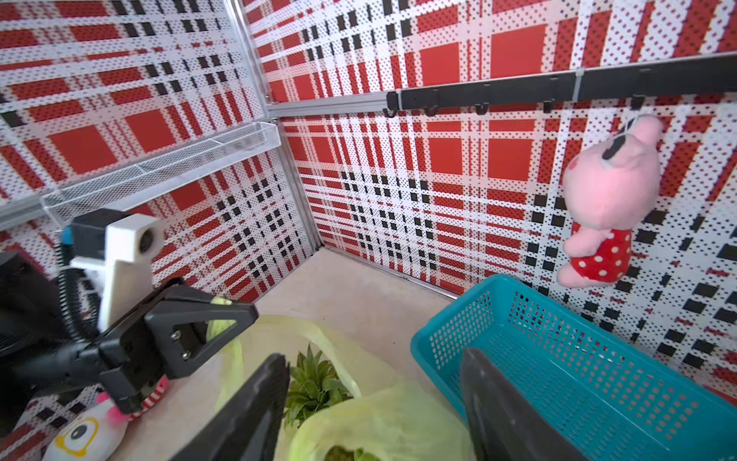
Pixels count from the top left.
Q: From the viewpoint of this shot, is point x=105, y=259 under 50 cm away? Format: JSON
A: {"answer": true}
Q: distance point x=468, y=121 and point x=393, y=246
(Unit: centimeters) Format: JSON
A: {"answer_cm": 40.4}
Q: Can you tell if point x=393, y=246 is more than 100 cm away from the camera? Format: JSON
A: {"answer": false}
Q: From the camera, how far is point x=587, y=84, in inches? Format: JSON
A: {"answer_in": 12.1}
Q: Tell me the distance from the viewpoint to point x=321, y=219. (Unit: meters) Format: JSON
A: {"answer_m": 0.920}
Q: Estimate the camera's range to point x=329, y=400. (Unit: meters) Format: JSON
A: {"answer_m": 0.340}
